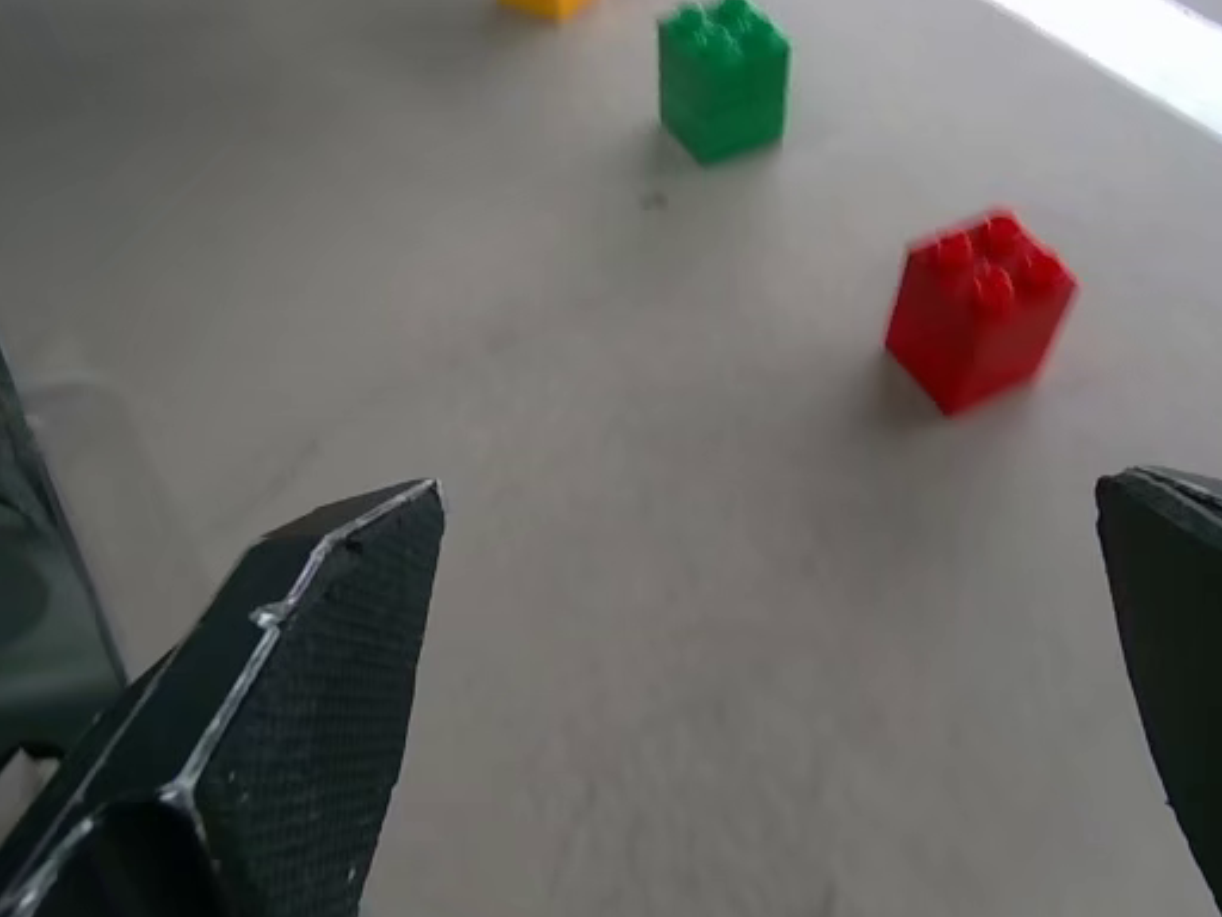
**Which direction would be a mistaken instruction for sliding from the red cube near column 984, row 294 over to the green cube near column 724, row 60 in this image, right or left?**
Right

**Taking error as where the robot ended minus where it should be, in image x increasing rightward: if it should be at the green cube near column 724, row 60 but ended at the red cube near column 984, row 294, is the error negative or positive?**
Positive

**If you slide a card upward over the picture from the bottom, which of the green cube near column 724, row 60 or the red cube near column 984, row 294 disappears sooner?**
The red cube

